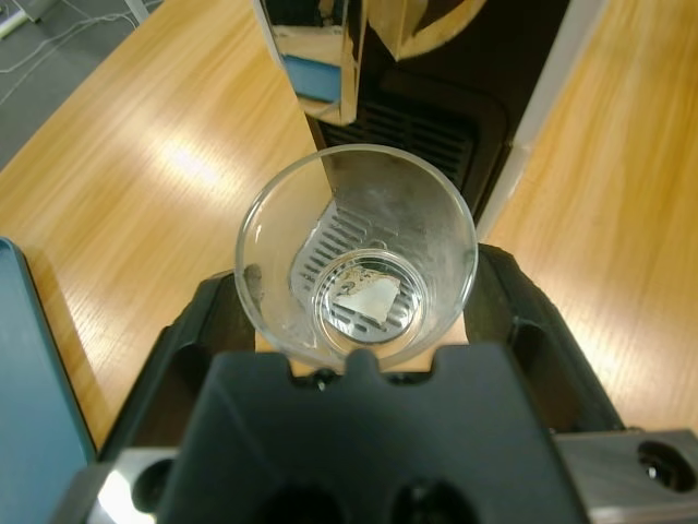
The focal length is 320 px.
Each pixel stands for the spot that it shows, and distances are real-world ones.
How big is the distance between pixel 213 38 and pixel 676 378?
18.06 inches

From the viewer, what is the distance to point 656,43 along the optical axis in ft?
0.838

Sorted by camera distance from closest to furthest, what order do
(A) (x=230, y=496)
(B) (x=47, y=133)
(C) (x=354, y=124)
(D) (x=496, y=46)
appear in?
(A) (x=230, y=496) < (D) (x=496, y=46) < (C) (x=354, y=124) < (B) (x=47, y=133)

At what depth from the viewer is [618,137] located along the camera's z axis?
23.0 centimetres

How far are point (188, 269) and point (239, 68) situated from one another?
201 millimetres

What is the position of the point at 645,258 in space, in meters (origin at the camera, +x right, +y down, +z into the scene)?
(0.180, -0.015, 0.199)

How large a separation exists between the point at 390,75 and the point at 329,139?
0.175 ft

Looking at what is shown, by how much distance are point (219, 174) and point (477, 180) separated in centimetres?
21.0

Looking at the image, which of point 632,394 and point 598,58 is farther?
point 598,58

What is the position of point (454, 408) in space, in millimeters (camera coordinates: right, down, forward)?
(15, 19, 48)

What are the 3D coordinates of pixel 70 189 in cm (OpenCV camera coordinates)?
(-24.6, -8.1, 27.5)

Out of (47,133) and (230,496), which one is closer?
(230,496)

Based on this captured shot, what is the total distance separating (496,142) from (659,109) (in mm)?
232

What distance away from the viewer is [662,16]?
26.5 cm

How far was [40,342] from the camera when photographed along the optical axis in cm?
22.7

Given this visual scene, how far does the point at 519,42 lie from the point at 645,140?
22.8 cm

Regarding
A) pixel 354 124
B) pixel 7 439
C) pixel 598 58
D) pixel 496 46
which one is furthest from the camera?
pixel 598 58

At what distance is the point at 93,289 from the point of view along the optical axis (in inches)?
9.40

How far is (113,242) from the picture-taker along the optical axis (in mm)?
251

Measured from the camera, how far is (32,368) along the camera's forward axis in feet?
0.724

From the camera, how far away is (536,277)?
20.3 centimetres

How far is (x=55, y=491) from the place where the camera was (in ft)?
0.628

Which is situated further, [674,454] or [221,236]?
[221,236]
